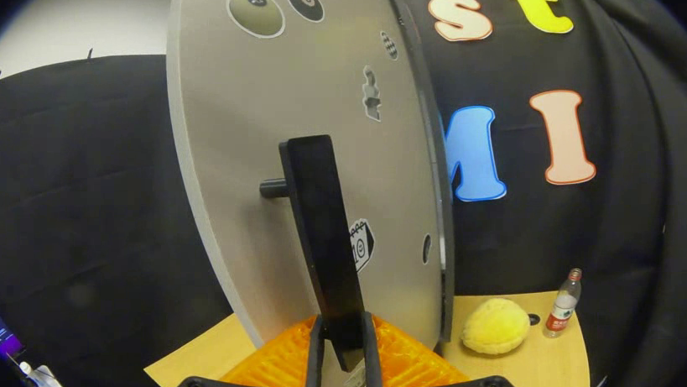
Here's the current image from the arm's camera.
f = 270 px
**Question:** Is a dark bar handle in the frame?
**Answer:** yes

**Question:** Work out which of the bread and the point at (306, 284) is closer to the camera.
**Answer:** not in this picture

